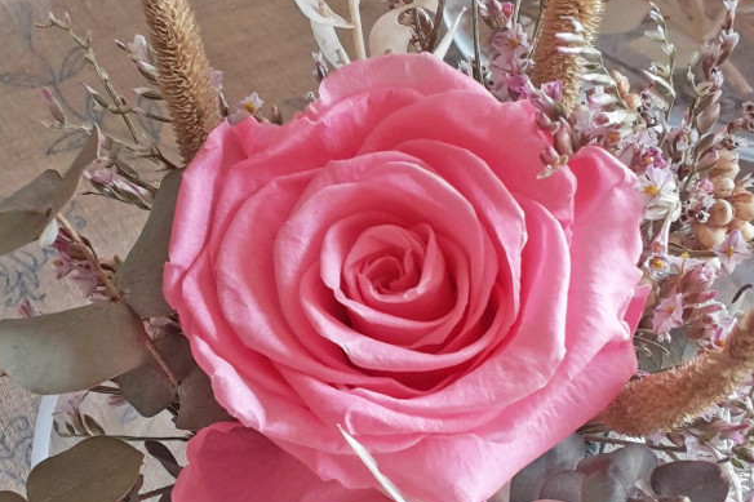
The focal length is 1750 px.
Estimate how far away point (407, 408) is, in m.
0.21
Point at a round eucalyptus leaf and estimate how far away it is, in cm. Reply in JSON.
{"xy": [69, 347], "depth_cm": 23.3}
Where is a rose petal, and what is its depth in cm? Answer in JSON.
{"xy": [276, 500], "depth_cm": 23.4}
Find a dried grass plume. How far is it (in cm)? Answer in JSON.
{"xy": [165, 17], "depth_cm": 23.1}
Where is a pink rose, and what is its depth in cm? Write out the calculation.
Position in the image: (404, 283)
Edge pixels: (172, 244), (637, 318)
Apparent size = √((637 - 172)² + (318 - 244)²) = 471 px
Actual size ≈ 6.0 cm
Depth = focal length × actual size / apparent size = 1750 × 6.0 / 471 = 22.3 cm
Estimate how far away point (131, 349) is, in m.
0.24
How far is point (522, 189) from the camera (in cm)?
22.9
